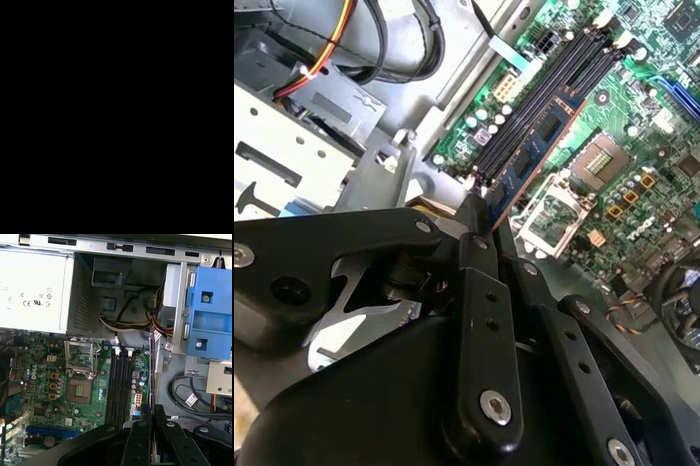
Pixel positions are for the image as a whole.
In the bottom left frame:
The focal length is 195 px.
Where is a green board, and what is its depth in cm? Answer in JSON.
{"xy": [40, 377], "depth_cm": 33.9}
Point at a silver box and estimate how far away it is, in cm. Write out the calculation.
Location: (21, 284)
Endpoints: (37, 331), (44, 252)
Size in the image = √((44 - 37)² + (331 - 252)²) = 79 px
Actual size ≈ 7.8 cm
Depth = focal length × actual size / size in the image = 195 × 7.8 / 79 = 19.3 cm
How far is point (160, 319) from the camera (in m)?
0.291
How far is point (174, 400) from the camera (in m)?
0.335
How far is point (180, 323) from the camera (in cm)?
18.5
